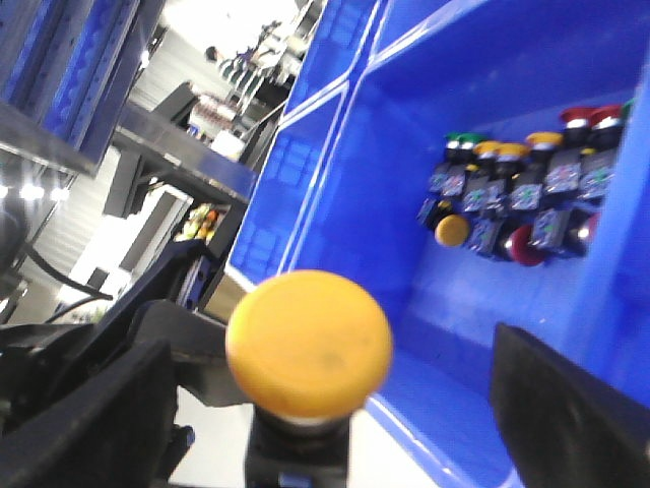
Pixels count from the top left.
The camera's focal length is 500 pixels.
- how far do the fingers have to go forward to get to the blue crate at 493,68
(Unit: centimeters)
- 39.5 centimetres
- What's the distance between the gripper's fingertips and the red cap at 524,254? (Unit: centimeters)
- 36.5 centimetres
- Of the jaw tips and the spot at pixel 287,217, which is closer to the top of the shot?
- the spot at pixel 287,217
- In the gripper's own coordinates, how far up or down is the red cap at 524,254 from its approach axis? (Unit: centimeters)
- down: 10.1 centimetres
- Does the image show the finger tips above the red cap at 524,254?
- nope
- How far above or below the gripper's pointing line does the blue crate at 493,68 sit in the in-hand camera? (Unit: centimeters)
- up: 5.0 centimetres
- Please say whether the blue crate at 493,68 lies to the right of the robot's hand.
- yep
